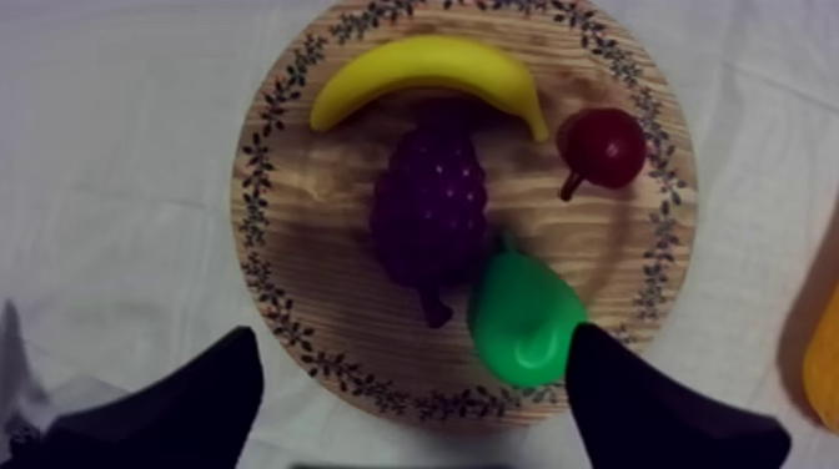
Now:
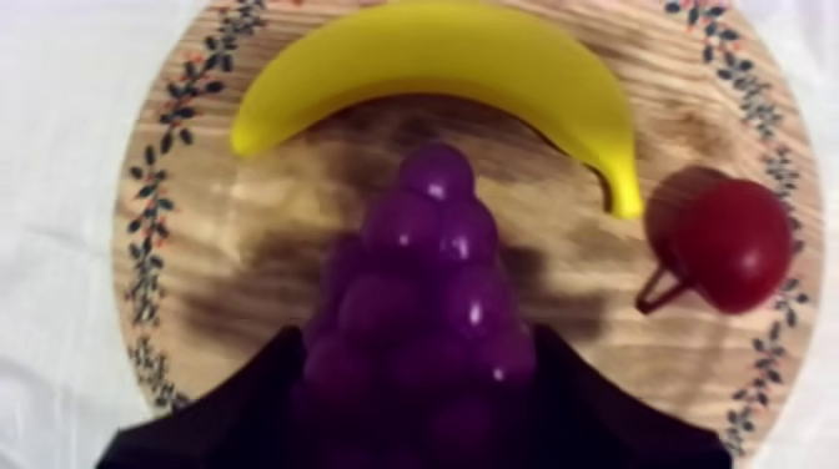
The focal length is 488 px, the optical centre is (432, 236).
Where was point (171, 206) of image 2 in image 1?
[271, 167]
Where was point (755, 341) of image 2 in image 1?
[652, 215]
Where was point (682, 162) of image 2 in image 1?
[577, 107]
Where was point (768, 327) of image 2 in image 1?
[659, 205]
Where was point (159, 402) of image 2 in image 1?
[262, 298]
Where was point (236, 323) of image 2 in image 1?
[316, 234]
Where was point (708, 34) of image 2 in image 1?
[584, 29]
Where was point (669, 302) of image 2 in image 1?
[576, 190]
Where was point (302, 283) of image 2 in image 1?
[357, 203]
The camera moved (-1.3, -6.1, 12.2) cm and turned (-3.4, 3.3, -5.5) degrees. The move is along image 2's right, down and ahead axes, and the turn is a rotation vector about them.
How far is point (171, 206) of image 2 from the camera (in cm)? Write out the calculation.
Match in image 1: (271, 167)
Lens distortion: too large to triangulate
Depth ≈ 17.3 cm
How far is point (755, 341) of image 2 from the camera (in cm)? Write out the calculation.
Match in image 1: (652, 215)
Lens distortion: too large to triangulate
Depth ≈ 16.6 cm
